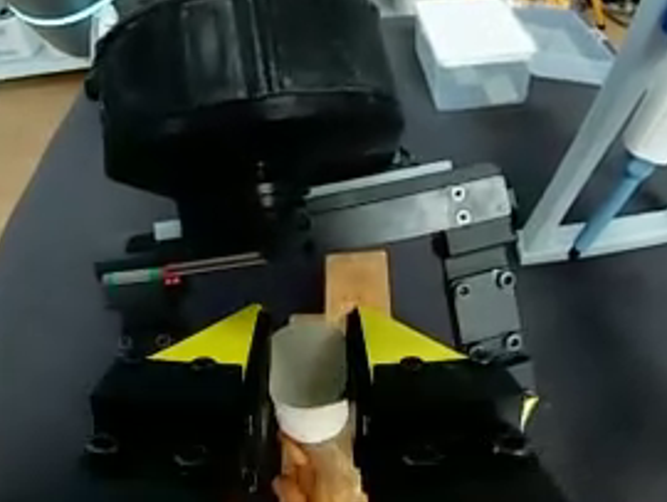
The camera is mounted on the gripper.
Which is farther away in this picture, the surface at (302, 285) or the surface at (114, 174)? Farther: the surface at (302, 285)
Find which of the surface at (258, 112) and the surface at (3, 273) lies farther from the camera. The surface at (3, 273) lies farther out.
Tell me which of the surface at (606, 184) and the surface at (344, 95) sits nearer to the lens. The surface at (344, 95) is closer to the camera.
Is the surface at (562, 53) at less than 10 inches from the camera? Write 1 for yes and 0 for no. 0
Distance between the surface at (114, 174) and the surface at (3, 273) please 16.1 inches or so.
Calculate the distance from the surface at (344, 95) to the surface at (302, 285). Just about 12.5 inches.
